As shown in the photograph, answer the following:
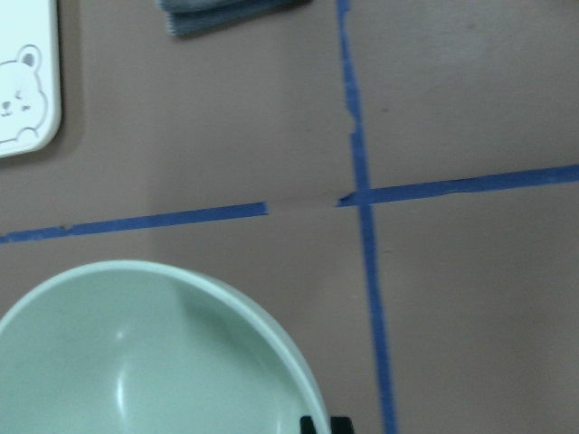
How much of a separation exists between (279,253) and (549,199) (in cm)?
17.8

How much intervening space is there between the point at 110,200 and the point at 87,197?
1.01 inches

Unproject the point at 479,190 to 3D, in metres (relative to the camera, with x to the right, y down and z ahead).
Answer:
(0.119, -0.016, 0.264)

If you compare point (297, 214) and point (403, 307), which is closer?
point (403, 307)

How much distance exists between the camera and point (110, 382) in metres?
0.19

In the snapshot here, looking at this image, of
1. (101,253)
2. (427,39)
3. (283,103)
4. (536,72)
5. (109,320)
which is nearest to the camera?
(109,320)

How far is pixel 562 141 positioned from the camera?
0.25 metres

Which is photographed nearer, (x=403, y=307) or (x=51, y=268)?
(x=403, y=307)

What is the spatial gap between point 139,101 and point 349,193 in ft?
0.64

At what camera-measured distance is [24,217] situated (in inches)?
15.33

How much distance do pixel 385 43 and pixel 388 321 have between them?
0.620ft

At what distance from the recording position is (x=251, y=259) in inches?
12.38

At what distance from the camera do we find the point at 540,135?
10.01 inches

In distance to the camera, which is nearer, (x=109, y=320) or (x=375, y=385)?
(x=109, y=320)

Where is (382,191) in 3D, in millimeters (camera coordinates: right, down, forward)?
(62, -17, 284)

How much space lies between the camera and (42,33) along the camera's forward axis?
380 millimetres

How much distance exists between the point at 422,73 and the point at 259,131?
12.1 cm

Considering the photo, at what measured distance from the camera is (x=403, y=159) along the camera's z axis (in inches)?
11.03

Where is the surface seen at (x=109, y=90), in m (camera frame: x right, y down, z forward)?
(-0.156, -0.108, 0.361)

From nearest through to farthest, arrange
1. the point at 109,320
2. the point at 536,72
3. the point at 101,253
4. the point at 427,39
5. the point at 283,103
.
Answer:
the point at 109,320 → the point at 536,72 → the point at 427,39 → the point at 283,103 → the point at 101,253

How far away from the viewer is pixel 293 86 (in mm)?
307

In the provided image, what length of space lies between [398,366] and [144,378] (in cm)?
16.6

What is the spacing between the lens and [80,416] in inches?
7.30
